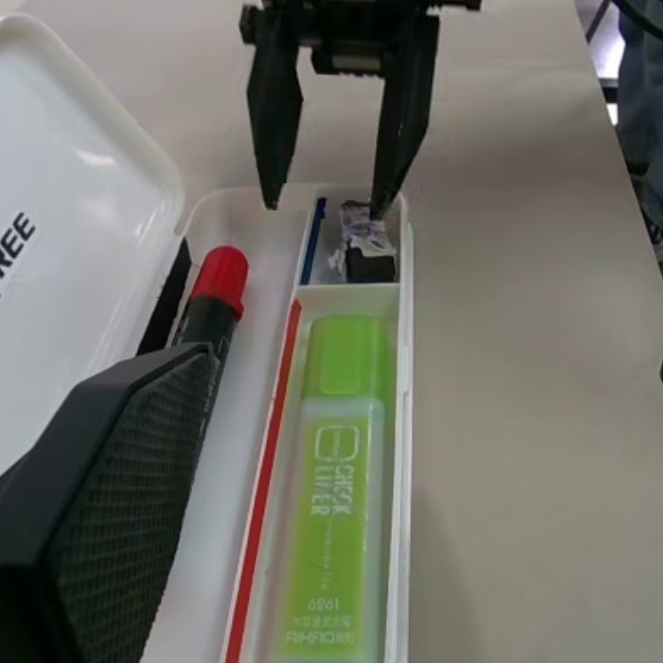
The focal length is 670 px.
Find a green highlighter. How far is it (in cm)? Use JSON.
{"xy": [324, 650], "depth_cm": 15.4}
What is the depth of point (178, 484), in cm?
8.7
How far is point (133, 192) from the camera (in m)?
0.235
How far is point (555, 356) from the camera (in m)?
0.223
